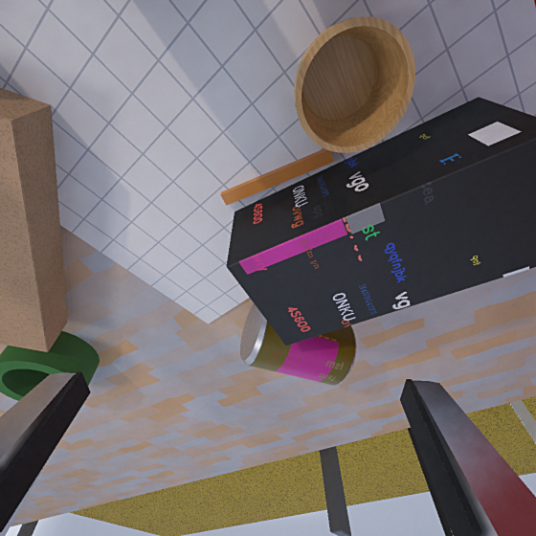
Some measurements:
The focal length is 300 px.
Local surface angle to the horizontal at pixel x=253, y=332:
90°
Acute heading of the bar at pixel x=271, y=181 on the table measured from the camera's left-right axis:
23°
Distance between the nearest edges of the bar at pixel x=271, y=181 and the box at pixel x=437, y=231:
0.2 inches
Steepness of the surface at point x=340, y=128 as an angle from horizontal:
81°
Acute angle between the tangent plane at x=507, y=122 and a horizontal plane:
90°
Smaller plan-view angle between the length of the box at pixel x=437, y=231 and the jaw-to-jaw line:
26°
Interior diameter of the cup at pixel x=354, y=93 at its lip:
2.3 inches
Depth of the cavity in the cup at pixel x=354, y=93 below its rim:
1.8 inches
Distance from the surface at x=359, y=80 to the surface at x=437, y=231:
4.5 inches
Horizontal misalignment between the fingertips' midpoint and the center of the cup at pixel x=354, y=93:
3.0 inches
